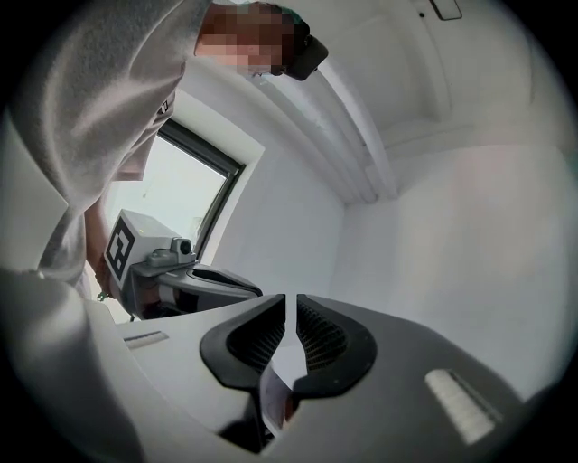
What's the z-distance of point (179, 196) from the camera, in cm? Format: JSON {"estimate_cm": 77.1}
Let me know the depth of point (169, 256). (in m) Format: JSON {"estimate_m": 0.117}
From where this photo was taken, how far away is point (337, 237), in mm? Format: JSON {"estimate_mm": 1266}
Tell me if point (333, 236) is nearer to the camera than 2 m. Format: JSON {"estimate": true}
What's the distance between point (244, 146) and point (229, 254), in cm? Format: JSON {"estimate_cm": 64.9}
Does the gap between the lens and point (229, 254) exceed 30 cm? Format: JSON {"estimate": true}
